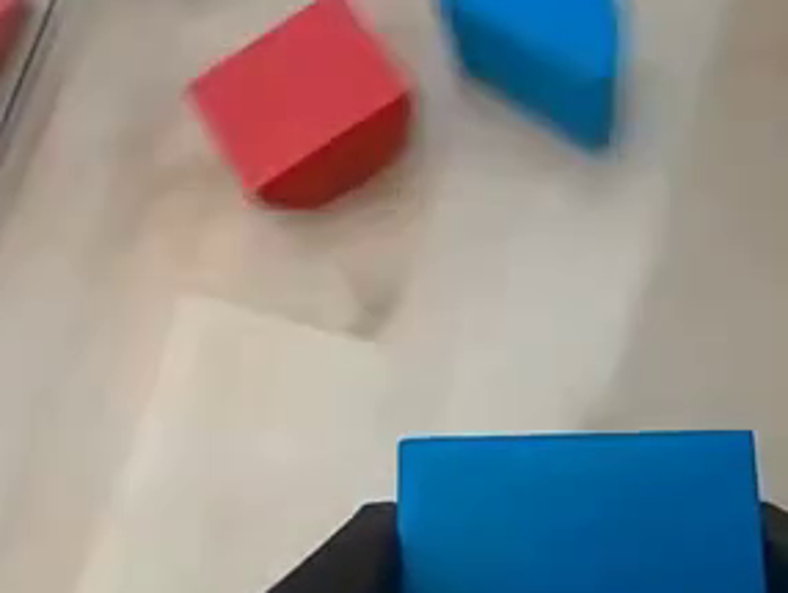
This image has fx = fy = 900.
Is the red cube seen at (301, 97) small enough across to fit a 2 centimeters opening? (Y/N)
N

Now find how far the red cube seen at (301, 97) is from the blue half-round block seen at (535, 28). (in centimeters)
4.7 centimeters

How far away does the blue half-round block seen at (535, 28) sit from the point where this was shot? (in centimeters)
16.1 centimeters

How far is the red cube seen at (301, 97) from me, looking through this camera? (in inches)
6.8 inches

